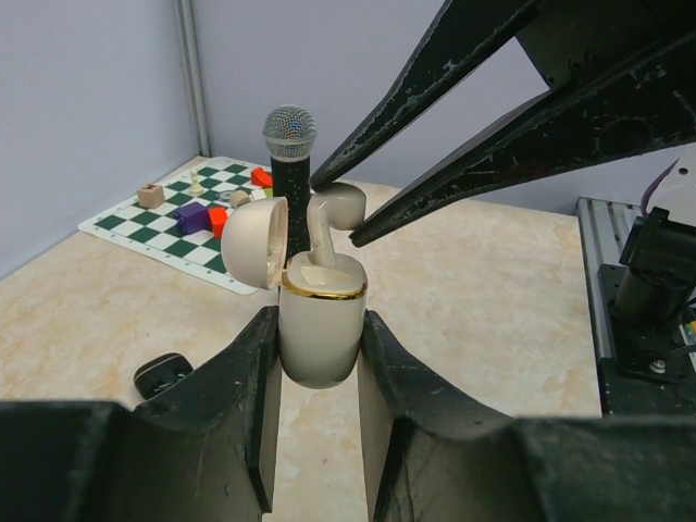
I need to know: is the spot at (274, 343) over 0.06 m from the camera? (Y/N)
Y
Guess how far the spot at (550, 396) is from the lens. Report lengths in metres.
0.460 m.
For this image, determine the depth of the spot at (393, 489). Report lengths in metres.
0.066 m or so.
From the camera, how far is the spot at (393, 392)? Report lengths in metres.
0.083 m or so.
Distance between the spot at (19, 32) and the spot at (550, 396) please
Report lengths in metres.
approx 0.748 m
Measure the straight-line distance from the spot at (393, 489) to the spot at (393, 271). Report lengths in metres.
approx 0.558 m
